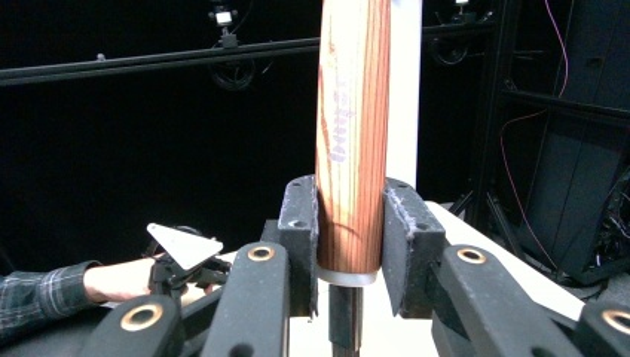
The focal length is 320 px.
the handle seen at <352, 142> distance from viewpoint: 89 mm
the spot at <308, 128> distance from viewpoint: 1208 mm
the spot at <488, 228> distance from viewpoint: 1489 mm
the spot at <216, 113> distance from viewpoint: 1093 mm
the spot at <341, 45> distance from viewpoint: 88 mm
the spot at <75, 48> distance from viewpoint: 915 mm
